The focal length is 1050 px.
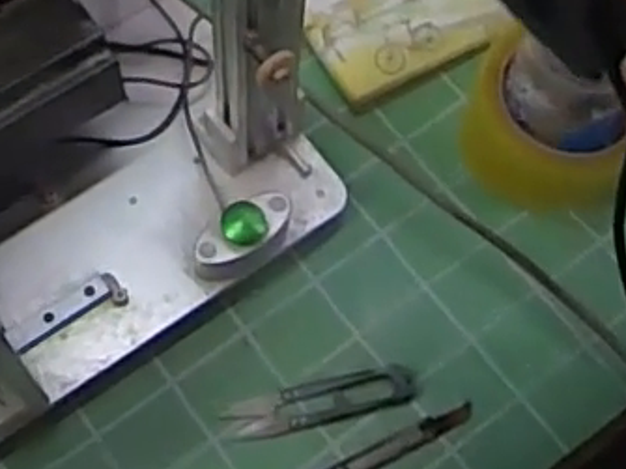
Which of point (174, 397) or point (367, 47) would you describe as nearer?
point (174, 397)

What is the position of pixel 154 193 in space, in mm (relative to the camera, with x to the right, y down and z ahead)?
(-88, -23, 575)

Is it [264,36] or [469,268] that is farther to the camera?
[469,268]

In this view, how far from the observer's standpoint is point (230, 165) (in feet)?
1.889

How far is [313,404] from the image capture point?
553 mm

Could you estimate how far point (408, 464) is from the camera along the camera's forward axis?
544 millimetres

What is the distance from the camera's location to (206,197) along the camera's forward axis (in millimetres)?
578

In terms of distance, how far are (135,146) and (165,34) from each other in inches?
2.86

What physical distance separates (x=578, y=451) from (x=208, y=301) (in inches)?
8.07

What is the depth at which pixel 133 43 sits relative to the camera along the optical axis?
61.3 centimetres

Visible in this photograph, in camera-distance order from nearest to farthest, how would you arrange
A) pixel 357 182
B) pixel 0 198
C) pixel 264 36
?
pixel 264 36 → pixel 0 198 → pixel 357 182

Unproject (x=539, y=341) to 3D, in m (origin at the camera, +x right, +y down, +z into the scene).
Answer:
(0.119, 0.056, 0.568)

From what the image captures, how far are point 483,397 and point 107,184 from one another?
232 millimetres

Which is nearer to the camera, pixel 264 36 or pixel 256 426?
pixel 264 36

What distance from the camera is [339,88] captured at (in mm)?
617

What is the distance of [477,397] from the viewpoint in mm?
558

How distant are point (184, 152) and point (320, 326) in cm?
12.3

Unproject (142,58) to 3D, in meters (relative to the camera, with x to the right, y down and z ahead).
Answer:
(-0.101, -0.104, 0.614)

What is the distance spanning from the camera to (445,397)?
1.825 feet

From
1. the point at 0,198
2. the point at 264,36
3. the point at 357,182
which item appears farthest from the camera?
the point at 357,182

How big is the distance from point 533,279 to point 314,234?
12.0 centimetres

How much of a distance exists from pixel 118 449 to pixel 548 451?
0.220 meters

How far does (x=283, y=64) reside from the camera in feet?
1.506
